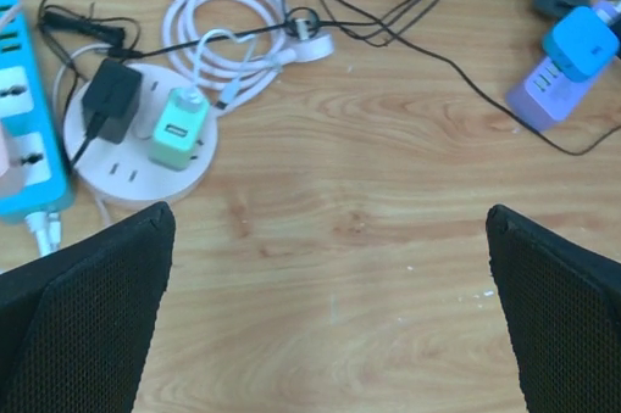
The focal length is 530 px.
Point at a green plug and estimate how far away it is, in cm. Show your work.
Location: (178, 127)
Endpoints: (158, 119), (199, 134)
Size in pixels = sqrt((199 - 158)^2 + (134 - 119)^2) = 44 px
True size: about 2.6 cm
Distance from the camera = focal length * true size / size in pixels = 530 * 2.6 / 44 = 31.3 cm
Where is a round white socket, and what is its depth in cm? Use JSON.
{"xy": [122, 176], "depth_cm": 34.8}
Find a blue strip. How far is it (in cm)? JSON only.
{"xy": [10, 81], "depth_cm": 35.0}
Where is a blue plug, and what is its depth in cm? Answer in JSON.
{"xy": [581, 43], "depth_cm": 47.6}
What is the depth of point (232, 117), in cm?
41.6
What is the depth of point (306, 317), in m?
0.383
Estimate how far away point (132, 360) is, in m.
0.123
